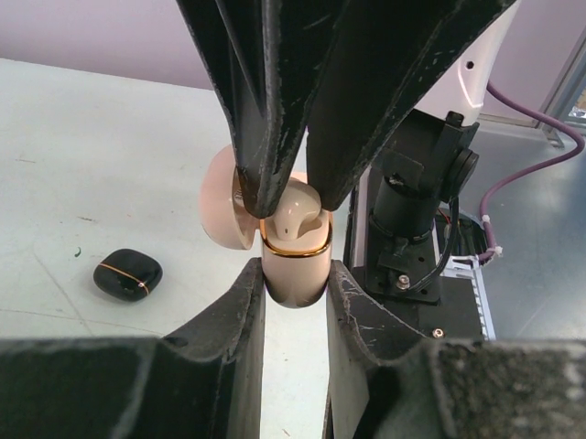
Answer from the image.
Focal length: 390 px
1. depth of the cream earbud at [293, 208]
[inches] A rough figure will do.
Measured from the camera, the cream earbud at [293, 208] is 5 inches away.
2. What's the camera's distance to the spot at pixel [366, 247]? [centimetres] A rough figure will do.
The spot at pixel [366, 247] is at a depth of 40 centimetres.
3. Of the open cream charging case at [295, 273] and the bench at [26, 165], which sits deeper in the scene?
Looking at the open cream charging case at [295, 273] and the bench at [26, 165], the one further back is the bench.
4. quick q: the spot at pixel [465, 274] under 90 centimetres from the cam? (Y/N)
Y
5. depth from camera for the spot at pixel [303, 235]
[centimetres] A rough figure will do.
The spot at pixel [303, 235] lies at roughly 12 centimetres from the camera.
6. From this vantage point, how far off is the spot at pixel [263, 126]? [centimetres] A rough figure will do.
Relative to the camera, the spot at pixel [263, 126] sits at a depth of 9 centimetres.
